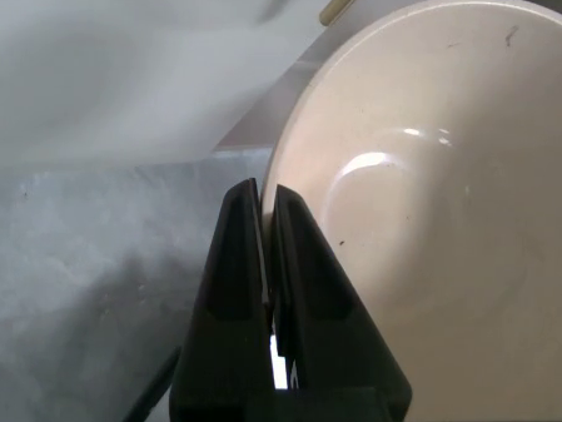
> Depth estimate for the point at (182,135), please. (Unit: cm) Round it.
about 51 cm
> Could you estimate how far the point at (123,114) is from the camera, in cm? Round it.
about 40 cm
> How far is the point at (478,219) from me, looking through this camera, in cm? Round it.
about 18 cm
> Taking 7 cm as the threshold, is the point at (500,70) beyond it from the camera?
yes
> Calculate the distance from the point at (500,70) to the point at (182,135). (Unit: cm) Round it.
about 42 cm
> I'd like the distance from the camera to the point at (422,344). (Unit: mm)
about 169 mm
